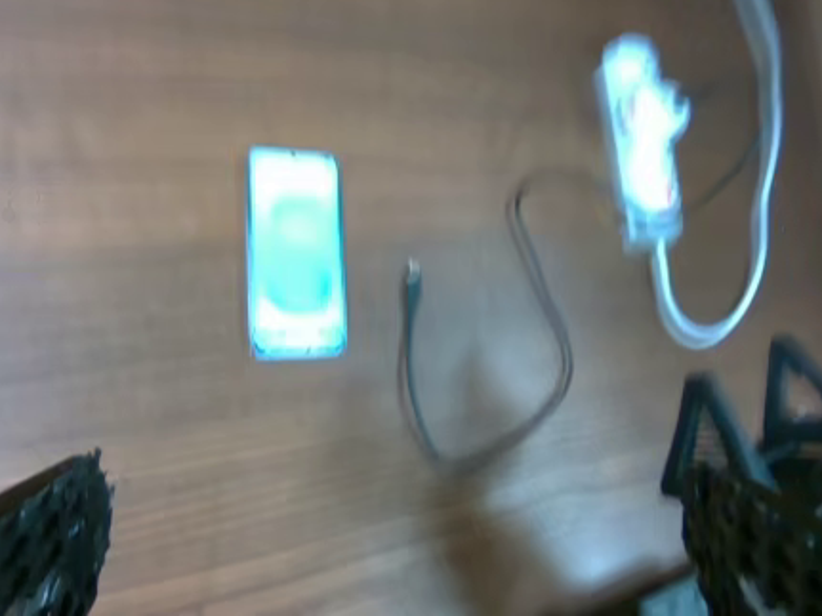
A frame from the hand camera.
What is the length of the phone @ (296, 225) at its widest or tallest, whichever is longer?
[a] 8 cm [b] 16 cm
b
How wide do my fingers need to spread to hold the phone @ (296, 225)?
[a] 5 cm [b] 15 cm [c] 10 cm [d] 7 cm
d
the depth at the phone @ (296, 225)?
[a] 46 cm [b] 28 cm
a
